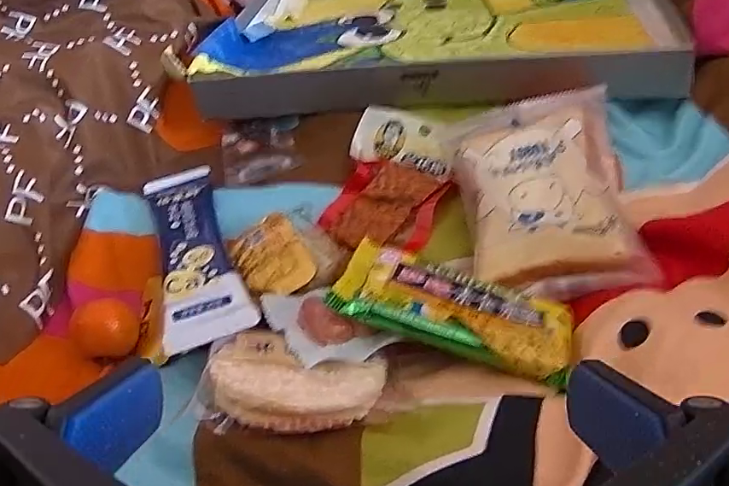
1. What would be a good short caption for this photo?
Assorted snacks on a colourful cloth
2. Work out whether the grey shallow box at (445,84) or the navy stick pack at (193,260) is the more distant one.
grey shallow box
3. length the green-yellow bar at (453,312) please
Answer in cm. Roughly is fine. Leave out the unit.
11
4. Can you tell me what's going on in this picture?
A gripper is held over a colourful patterned cloth scattered with packaged snacks and a small orange fruit, with a shallow grey box behind them.
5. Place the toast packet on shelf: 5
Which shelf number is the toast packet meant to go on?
Shelf 5
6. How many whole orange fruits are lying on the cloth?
There is one orange fruit.
